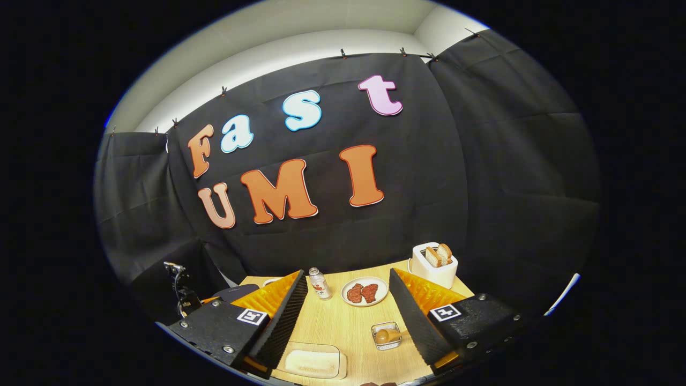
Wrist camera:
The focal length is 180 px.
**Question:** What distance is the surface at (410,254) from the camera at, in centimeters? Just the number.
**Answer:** 84.5

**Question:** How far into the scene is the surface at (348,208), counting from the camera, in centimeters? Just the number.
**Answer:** 79.8

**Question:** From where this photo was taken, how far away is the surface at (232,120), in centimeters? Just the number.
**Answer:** 71.2

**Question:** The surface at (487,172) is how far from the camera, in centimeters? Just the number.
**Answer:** 58.3

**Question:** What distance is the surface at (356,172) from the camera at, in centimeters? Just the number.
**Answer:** 75.8

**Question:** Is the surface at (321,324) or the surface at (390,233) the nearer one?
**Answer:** surface at (321,324)

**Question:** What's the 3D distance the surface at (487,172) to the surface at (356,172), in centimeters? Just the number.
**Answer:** 62.6

